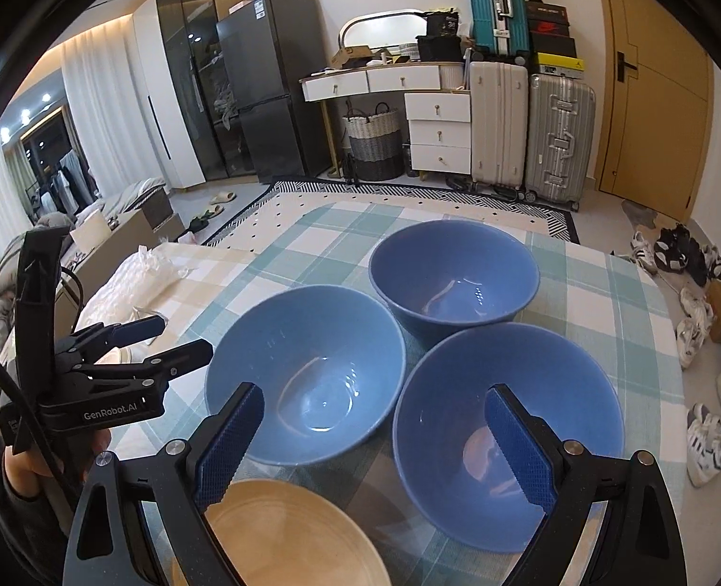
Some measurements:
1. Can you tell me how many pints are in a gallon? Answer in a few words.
Eight pints
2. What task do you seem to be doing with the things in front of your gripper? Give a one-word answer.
Stacking
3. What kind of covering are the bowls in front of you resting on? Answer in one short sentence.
They are resting on a checked tablecloth.
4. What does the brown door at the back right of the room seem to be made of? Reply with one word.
Wood
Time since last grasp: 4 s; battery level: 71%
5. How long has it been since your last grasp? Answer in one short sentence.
It has been 4 seconds since my last grasp.
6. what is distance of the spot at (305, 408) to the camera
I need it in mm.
about 287 millimetres
